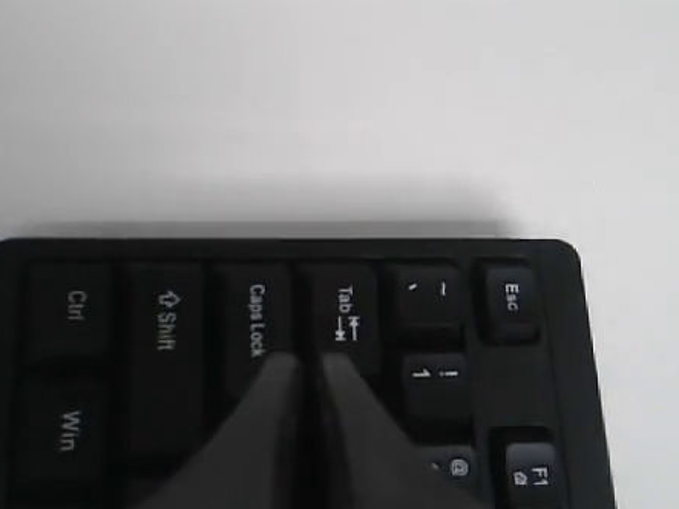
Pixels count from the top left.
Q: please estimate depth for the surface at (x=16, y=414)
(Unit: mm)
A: around 148 mm
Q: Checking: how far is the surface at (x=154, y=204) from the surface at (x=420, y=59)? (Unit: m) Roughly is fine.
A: around 0.08 m
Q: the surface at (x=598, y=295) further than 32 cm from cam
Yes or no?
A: no
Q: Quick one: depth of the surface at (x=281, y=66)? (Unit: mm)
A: around 199 mm
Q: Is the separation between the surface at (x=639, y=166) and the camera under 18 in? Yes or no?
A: yes
